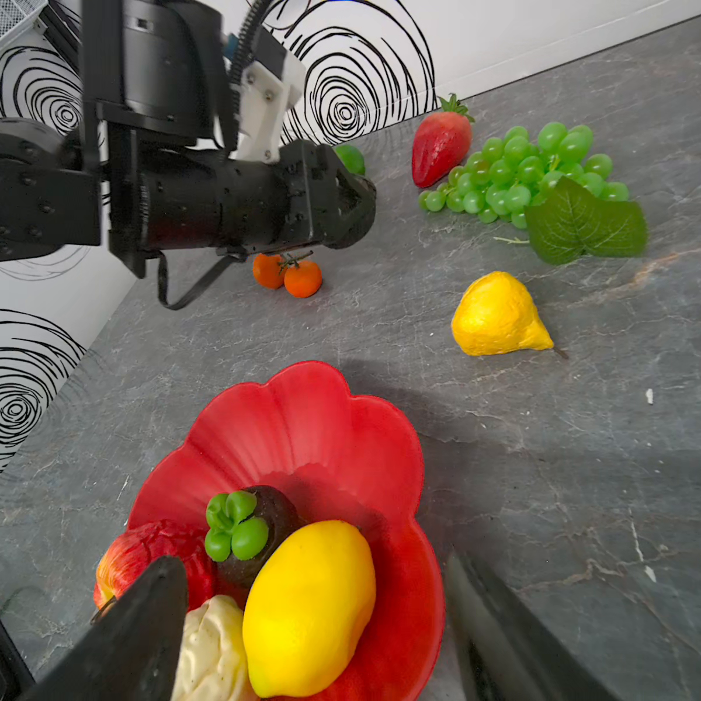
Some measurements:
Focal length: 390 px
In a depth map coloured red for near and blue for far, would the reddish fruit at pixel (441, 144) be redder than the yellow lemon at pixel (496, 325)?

no

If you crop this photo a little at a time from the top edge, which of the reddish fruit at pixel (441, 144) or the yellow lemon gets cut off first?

the reddish fruit

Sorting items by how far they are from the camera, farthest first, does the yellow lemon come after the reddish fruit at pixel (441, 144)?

yes

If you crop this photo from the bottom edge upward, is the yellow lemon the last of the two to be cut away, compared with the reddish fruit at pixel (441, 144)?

no

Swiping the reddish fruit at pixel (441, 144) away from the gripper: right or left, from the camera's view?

right

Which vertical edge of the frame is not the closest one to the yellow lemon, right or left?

left

